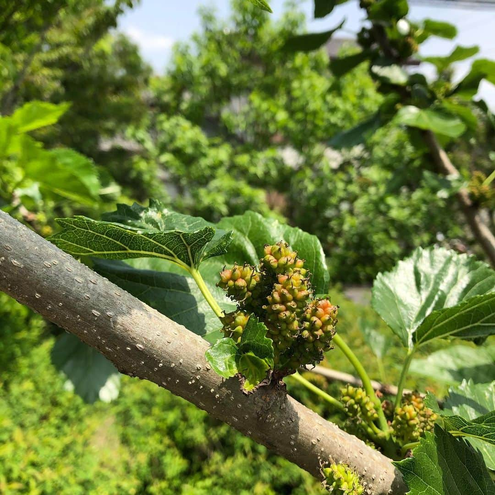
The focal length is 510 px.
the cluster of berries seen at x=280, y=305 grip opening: 0.03 meters
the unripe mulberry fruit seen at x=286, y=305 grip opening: 0.01 meters
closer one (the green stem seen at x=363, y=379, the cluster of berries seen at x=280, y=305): the cluster of berries
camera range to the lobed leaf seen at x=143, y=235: 0.14 meters
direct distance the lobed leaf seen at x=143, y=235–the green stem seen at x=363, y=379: 0.09 meters
